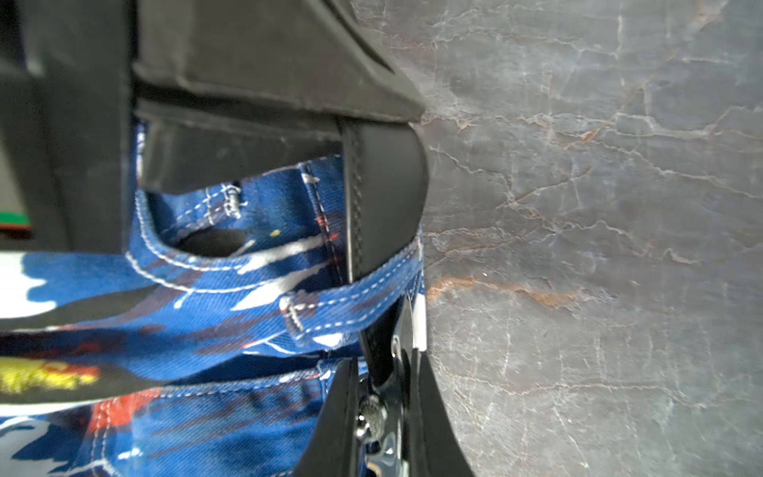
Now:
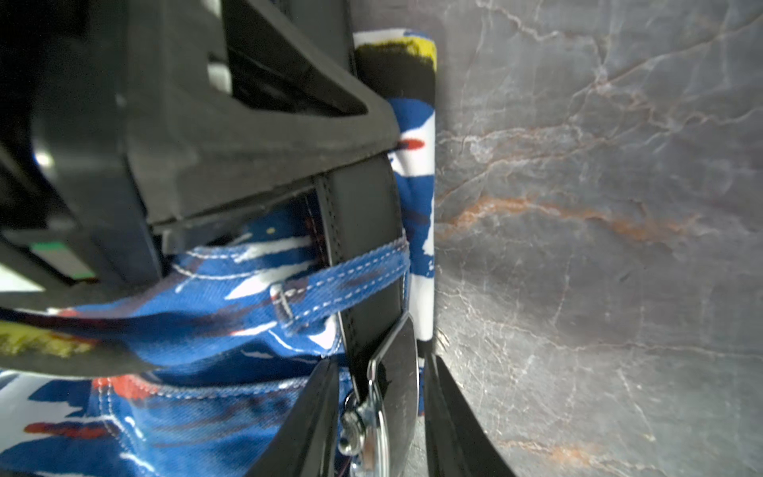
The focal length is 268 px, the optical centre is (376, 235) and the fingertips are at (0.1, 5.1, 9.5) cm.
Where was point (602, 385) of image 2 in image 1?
[544, 423]
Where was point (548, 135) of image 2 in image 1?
[483, 233]
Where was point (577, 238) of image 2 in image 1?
[511, 305]
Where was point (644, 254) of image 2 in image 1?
[555, 315]
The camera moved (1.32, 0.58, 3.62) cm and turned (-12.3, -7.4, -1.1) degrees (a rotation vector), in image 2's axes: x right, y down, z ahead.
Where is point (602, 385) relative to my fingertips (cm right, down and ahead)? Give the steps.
Match in image 1: (544, 423)
Lens distortion: small, but non-square pixels can throw off triangulation
Estimated depth ≈ 11.5 cm
Right of the camera ≈ 9.7 cm
Down from the camera ≈ 6.1 cm
Offset = (right, down, depth) − fingertips = (9.7, 6.1, 11.5) − (0.1, 5.1, 9.5) = (9.6, 1.0, 2.0) cm
If I closed now, would that point be between the fingertips? no
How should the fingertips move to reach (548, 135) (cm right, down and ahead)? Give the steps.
Match in image 1: (483, 233)
Lens distortion: small, but non-square pixels can throw off triangulation
Estimated depth ≈ 10.9 cm
Right of the camera ≈ 7.0 cm
Down from the camera ≈ -3.8 cm
Offset = (right, down, depth) − fingertips = (7.0, -3.8, 10.9) − (0.1, 5.1, 9.5) = (6.9, -8.9, 1.4) cm
If I closed now, would that point be between the fingertips? no
